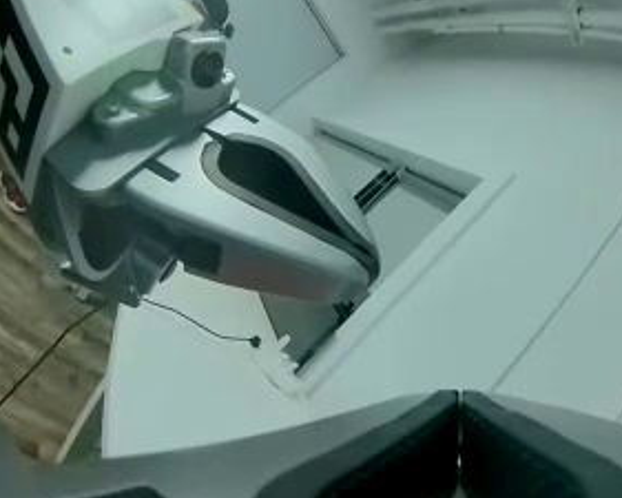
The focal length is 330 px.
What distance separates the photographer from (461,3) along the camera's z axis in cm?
165.0

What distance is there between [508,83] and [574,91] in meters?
0.439

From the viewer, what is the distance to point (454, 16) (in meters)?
1.790

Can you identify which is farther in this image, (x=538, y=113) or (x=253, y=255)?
(x=538, y=113)

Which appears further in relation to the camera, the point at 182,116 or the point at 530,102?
the point at 530,102

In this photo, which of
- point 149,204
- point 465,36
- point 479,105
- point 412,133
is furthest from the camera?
point 465,36

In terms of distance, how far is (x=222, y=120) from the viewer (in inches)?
7.48

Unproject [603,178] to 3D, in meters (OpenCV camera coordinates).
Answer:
(0.987, -0.244, 0.837)

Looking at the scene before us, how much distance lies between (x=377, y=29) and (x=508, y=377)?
2948mm

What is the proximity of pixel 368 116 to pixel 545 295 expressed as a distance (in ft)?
6.027

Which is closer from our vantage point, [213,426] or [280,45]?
[213,426]

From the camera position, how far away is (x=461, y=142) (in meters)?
1.456

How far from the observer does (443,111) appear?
1.718 m

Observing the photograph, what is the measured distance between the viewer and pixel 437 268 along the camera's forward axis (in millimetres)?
1149

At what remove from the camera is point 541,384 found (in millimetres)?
700

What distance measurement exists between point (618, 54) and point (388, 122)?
1.450 m

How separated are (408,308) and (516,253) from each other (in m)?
0.427

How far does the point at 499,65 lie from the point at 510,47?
0.854 ft

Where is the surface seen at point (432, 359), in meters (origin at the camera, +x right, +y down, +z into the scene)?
(0.353, 0.352, 0.974)

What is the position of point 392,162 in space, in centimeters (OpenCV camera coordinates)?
(47.6, -53.0, 198.1)

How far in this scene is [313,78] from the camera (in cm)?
278.4

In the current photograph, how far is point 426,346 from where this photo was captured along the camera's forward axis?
3.324ft

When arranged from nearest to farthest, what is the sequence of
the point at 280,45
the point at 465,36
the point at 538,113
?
the point at 538,113
the point at 465,36
the point at 280,45
